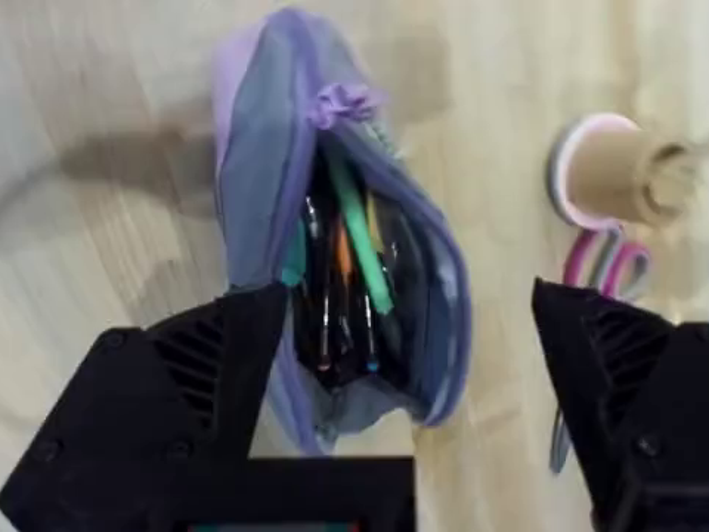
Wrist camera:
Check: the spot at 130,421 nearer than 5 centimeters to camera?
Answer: No.
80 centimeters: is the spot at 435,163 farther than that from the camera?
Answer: No.
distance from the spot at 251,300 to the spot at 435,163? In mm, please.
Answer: 198 millimeters.
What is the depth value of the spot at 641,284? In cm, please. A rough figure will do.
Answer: 41 centimeters.
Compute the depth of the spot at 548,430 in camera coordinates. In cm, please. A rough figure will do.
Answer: 42 centimeters.
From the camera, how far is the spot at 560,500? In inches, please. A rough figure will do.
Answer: 18 inches.
